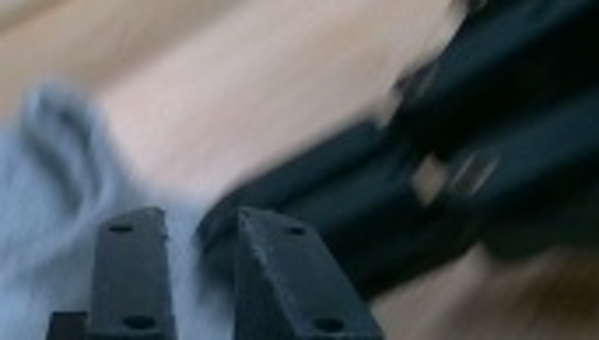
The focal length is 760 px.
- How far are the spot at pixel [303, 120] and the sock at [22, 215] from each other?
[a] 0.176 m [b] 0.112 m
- b
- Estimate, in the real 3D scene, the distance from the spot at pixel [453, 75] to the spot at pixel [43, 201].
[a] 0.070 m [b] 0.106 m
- a
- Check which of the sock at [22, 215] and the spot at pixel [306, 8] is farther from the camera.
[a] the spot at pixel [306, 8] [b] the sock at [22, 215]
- a
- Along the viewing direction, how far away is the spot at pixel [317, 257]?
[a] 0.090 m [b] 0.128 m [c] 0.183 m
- a
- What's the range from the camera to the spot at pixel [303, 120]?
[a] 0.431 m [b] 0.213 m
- b
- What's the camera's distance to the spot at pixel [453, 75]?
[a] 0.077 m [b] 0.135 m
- b
